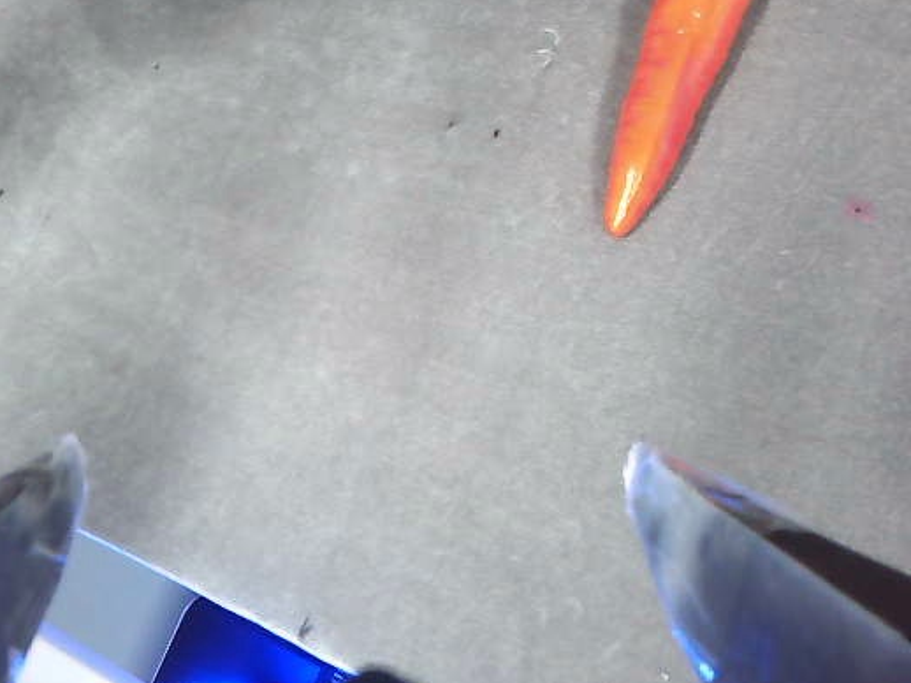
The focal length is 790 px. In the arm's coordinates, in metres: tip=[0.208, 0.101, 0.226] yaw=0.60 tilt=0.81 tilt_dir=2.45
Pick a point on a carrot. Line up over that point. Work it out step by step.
Carrot: pixel (679, 60)
Where the gripper would land: (504, 577)
Offset right in the picture ≈ 0.093 m
Offset up in the picture ≈ 0.205 m
Picture right, in the arm's axes = (cos(yaw), sin(yaw)) = (cos(0.60), sin(0.60)) = (0.825, 0.565)
Picture up, in the arm's axes = (-sin(yaw), cos(yaw)) = (-0.565, 0.825)
Move = offset right * picture right + offset up * picture up = 0.093 * (0.825, 0.565) + 0.205 * (-0.565, 0.825) = (-0.039, 0.222) m
New position = tip + move = (0.208, 0.101) + (-0.039, 0.222) = (0.169, 0.323) m
Distance to move = sqrt((-0.039)^2 + 0.222^2) = 0.225 m
Lined up before moving (within 0.02 m)? 0.225 >= 0.02, so no
